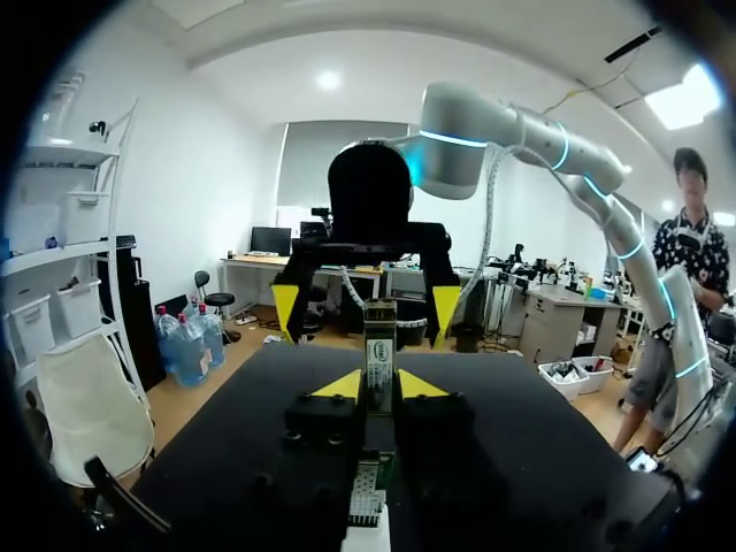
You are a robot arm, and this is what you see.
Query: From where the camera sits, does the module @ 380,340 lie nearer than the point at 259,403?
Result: Yes.
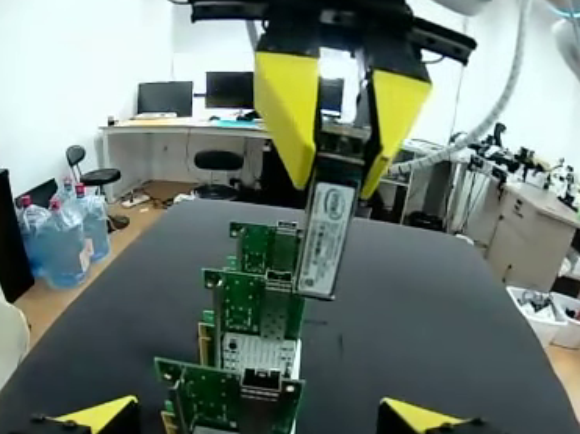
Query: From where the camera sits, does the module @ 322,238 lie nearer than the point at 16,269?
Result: Yes.
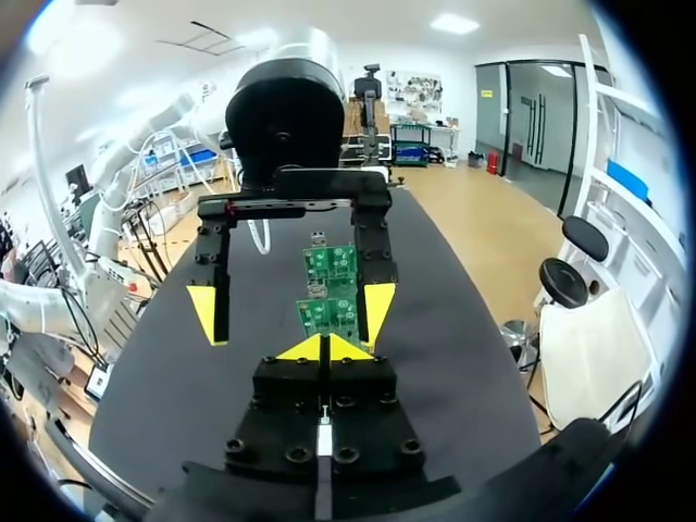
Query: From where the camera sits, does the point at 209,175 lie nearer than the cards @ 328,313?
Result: No.
